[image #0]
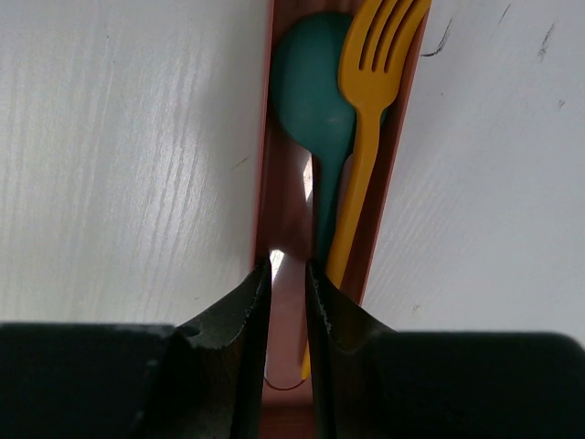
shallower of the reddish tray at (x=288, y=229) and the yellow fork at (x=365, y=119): The yellow fork.
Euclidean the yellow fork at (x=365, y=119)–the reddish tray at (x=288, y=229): 0.06 m.
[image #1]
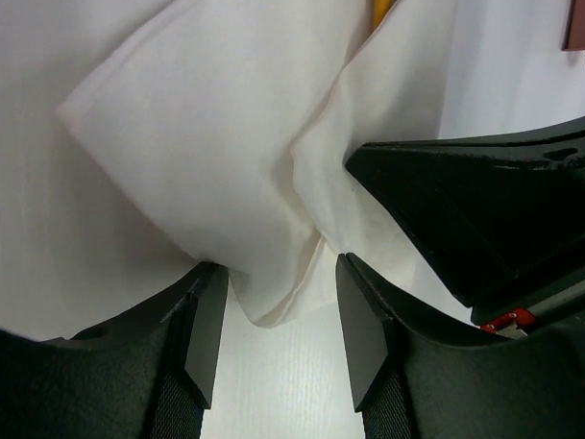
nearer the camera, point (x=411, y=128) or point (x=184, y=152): Point (x=184, y=152).
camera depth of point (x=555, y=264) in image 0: 0.18 m.
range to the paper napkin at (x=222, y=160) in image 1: 0.14 m.
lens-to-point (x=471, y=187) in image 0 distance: 0.15 m.
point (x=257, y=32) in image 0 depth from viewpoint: 0.12 m.
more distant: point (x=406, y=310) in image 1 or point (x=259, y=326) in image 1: Point (x=259, y=326) in image 1.
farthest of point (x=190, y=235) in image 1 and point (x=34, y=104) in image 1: Point (x=190, y=235) in image 1.
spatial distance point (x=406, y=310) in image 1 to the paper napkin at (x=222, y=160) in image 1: 0.08 m.
